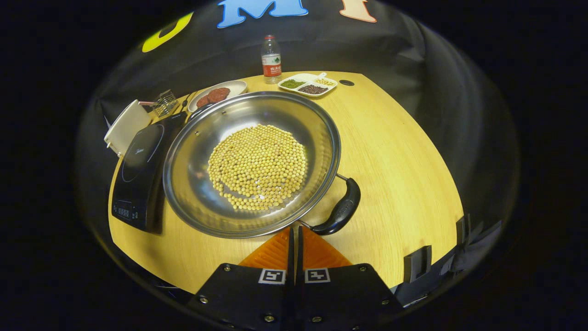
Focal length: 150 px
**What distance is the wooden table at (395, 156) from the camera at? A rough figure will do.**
~25 cm

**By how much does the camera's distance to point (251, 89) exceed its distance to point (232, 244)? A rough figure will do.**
~25 cm

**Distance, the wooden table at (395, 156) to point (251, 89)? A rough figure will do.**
~48 cm

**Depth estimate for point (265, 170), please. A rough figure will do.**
~22 cm

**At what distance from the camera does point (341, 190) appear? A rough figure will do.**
~21 cm

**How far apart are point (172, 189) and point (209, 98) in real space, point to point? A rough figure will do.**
~36 cm

